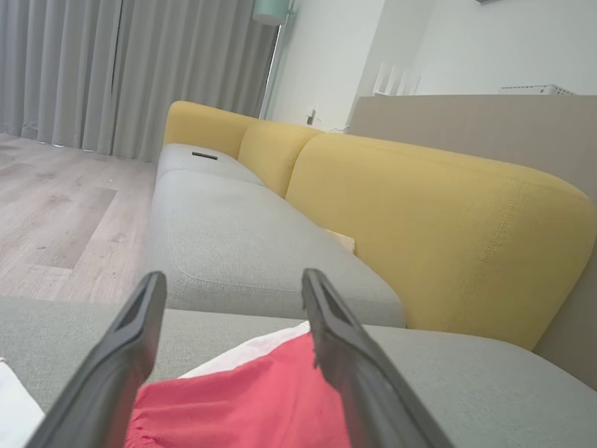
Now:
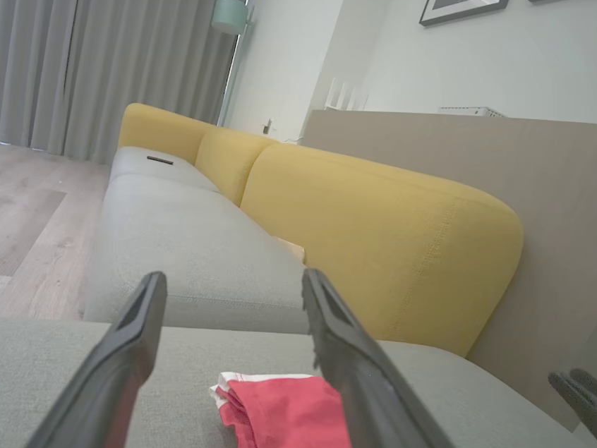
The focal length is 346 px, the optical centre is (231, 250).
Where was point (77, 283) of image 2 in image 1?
[131, 276]
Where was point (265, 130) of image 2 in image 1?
[309, 120]
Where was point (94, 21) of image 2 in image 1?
[138, 23]
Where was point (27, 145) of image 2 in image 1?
[79, 146]
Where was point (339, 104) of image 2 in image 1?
[388, 90]
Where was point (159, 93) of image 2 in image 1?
[201, 89]
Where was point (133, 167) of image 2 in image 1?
[179, 163]
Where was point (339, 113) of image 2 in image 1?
[388, 99]
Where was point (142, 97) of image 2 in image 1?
[185, 95]
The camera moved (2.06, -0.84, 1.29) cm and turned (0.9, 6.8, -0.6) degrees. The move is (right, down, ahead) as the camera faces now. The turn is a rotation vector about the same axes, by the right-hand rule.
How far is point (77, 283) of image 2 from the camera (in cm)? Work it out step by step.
Same point in image 1: (131, 276)
Lens distortion: small
With the camera's turn undone = (131, 276) rotated by (-0.9, -6.8, 0.6) degrees = (84, 281)
Shift in x = 84 - 77 = 7 px, too small to triangulate
Estimated depth: about 120.8 cm
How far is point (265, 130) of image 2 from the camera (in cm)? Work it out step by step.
Same point in image 1: (309, 120)
Lens distortion: small
With the camera's turn undone = (309, 120) rotated by (-0.9, -6.8, 0.6) degrees = (268, 129)
Shift in x = 268 - 265 = 3 px, too small to triangulate
Estimated depth: about 240.4 cm
